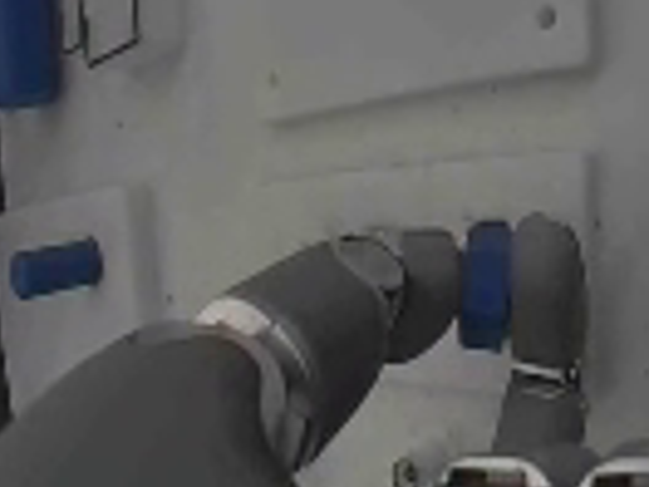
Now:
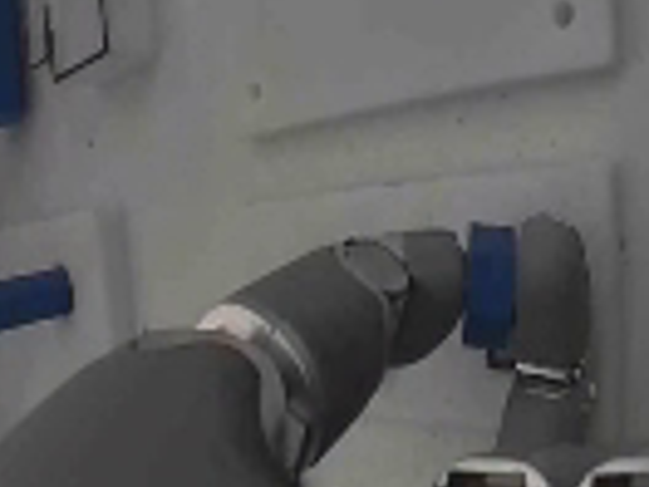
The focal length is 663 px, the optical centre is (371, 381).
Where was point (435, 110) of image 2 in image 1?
[434, 103]
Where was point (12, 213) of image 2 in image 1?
[44, 188]
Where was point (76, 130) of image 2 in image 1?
[106, 112]
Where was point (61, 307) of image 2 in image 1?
[91, 276]
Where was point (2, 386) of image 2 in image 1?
[31, 352]
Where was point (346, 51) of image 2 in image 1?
[355, 48]
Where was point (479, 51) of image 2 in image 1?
[472, 51]
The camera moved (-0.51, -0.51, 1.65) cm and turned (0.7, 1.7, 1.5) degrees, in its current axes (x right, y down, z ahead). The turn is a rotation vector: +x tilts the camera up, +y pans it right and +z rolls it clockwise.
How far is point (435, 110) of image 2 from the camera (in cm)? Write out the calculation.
Same point in image 1: (434, 103)
Lens distortion: too large to triangulate
Estimated depth ≈ 15.1 cm
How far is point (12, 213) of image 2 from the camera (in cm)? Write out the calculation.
Same point in image 1: (44, 188)
Lens distortion: too large to triangulate
Estimated depth ≈ 27.5 cm
